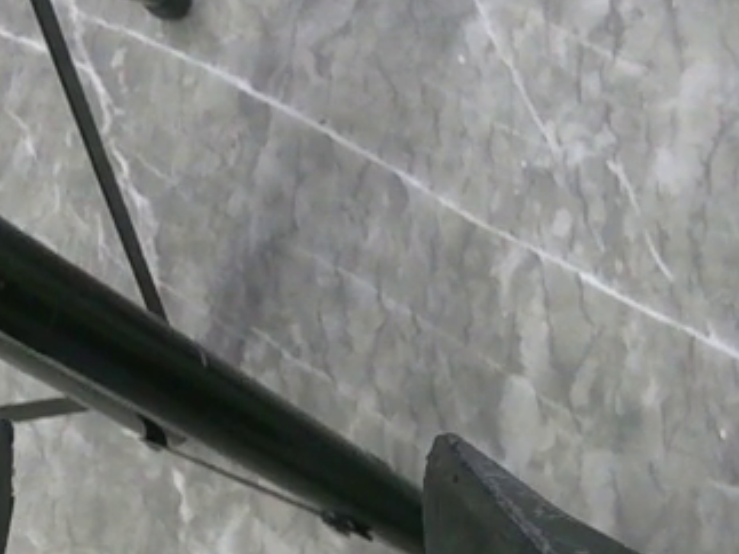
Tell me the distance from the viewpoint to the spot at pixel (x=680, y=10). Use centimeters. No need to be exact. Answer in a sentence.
The photo places the spot at pixel (x=680, y=10) at a depth of 36 cm.

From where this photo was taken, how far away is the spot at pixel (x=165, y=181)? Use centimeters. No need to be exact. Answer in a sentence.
The depth of the spot at pixel (x=165, y=181) is 37 cm.

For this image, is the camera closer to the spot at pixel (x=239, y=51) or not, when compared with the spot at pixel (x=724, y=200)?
no

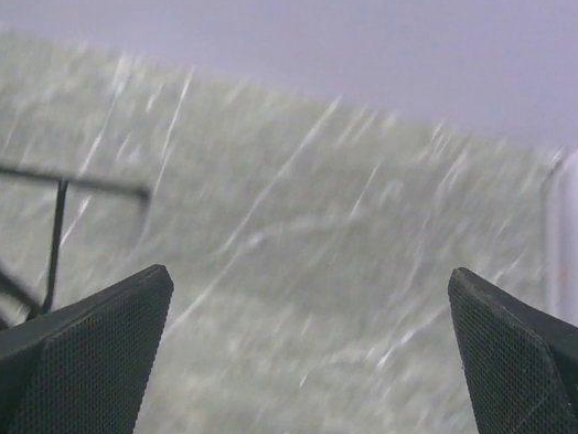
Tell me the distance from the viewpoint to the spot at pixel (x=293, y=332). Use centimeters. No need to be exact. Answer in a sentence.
The photo places the spot at pixel (x=293, y=332) at a depth of 56 cm.

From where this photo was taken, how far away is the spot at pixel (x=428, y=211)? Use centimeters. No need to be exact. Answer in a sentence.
The depth of the spot at pixel (x=428, y=211) is 64 cm.

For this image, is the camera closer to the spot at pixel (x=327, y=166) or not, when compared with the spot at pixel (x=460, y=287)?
no

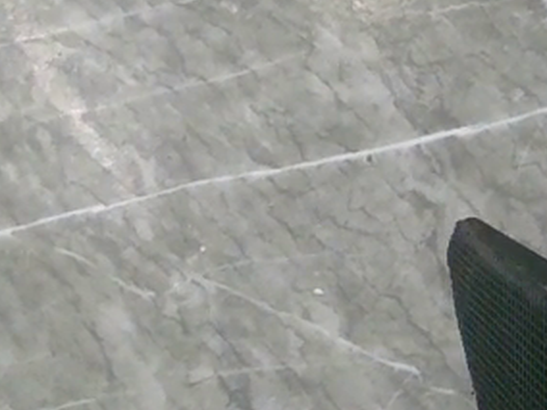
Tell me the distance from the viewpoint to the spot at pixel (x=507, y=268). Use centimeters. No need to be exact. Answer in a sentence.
The photo places the spot at pixel (x=507, y=268) at a depth of 12 cm.

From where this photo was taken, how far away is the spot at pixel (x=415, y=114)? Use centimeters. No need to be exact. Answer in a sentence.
The depth of the spot at pixel (x=415, y=114) is 32 cm.

